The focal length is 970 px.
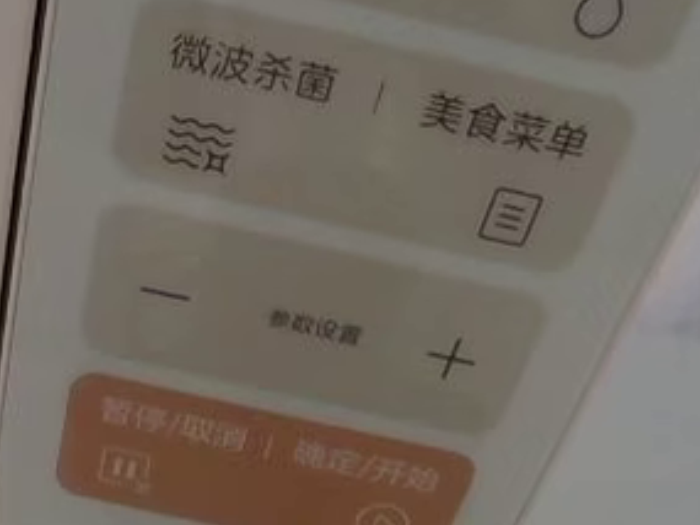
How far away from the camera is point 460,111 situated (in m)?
0.115

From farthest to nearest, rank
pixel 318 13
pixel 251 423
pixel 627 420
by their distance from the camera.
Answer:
pixel 627 420, pixel 251 423, pixel 318 13

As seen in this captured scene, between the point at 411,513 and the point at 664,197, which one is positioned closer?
the point at 664,197

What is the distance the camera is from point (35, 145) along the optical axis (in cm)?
11.4

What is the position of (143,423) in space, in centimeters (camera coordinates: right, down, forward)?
(-2.9, 2.3, 13.3)

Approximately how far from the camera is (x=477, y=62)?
112mm

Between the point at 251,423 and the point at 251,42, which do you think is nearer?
the point at 251,42

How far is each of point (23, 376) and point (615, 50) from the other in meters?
0.084

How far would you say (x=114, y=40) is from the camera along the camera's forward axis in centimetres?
10.9

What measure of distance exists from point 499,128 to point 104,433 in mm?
67

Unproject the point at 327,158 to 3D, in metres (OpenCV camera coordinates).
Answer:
(-0.003, -0.012, 0.117)

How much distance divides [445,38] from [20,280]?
0.198ft

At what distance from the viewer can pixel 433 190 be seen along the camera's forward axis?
11.9 centimetres

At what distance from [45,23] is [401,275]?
5.3 centimetres

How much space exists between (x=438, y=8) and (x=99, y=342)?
0.196 feet

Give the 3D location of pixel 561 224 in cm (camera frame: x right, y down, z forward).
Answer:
(2.5, -0.4, 12.3)

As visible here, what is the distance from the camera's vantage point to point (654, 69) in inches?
4.51

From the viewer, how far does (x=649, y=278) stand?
5.01 inches

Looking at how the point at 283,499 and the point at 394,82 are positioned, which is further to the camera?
the point at 283,499

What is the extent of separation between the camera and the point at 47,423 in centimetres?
13.3

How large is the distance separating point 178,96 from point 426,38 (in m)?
0.028

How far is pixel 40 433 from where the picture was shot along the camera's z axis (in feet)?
0.438

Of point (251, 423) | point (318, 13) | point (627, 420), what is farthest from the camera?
point (627, 420)
